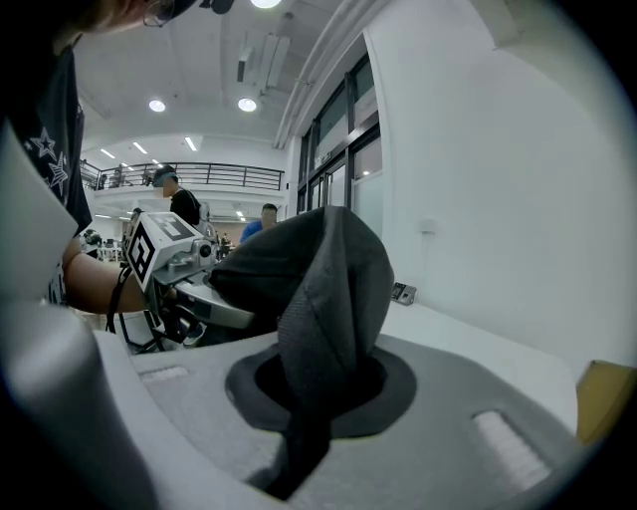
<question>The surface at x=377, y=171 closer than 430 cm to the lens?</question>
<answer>Yes.</answer>
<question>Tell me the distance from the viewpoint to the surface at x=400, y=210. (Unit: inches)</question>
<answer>42.8 in.</answer>
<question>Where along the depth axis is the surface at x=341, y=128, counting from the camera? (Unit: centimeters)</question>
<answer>256.8 cm.</answer>
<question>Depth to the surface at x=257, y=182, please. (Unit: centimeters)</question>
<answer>498.9 cm.</answer>
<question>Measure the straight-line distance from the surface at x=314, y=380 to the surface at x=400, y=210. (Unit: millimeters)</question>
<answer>1272 mm.</answer>
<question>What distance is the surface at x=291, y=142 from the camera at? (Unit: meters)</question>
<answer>4.645 m.</answer>
